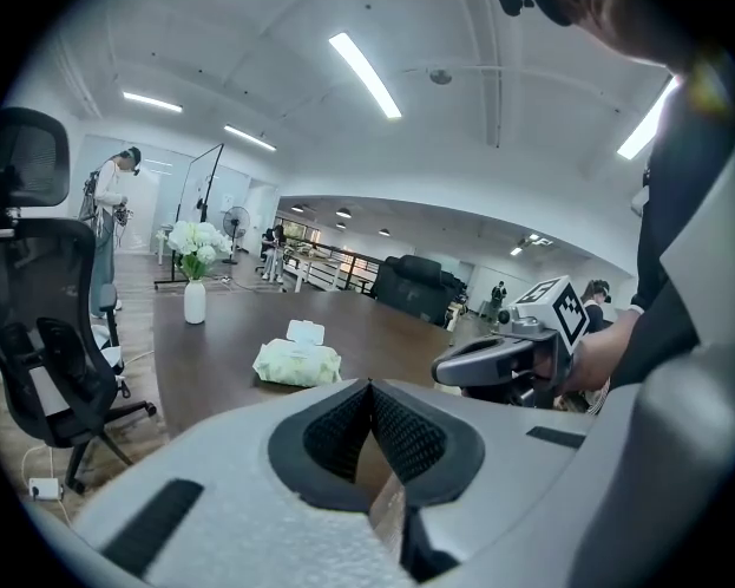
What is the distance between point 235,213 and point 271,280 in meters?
2.414

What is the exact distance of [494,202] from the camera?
2176 millimetres

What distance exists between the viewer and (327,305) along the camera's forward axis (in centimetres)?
89.8

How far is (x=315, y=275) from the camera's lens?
419.7cm

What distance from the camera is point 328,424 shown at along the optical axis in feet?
0.212

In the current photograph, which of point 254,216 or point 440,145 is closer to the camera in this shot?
point 440,145

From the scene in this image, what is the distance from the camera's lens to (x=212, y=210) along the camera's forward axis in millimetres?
3363

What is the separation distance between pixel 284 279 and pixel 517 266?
18.947 ft

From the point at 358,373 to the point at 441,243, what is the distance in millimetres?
4279

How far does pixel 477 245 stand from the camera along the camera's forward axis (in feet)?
13.514

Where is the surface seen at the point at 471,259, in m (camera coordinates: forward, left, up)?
(4.219, -2.708, 0.902)

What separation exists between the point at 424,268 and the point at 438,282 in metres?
0.136

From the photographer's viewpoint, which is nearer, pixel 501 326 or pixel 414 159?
pixel 501 326

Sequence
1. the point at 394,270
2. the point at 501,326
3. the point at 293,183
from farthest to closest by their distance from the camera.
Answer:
the point at 293,183
the point at 394,270
the point at 501,326

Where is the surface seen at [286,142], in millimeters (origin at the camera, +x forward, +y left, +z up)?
(3584, 2151, 3997)

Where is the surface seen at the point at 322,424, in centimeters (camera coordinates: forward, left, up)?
(6.2, 1.8, -5.3)

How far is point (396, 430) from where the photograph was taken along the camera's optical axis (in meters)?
0.072

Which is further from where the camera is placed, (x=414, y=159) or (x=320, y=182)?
(x=320, y=182)

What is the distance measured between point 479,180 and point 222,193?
5626 mm

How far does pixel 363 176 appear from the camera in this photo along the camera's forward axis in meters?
3.184

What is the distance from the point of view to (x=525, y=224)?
2002 millimetres

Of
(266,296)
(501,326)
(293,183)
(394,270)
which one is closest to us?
(501,326)

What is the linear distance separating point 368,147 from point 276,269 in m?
3.166
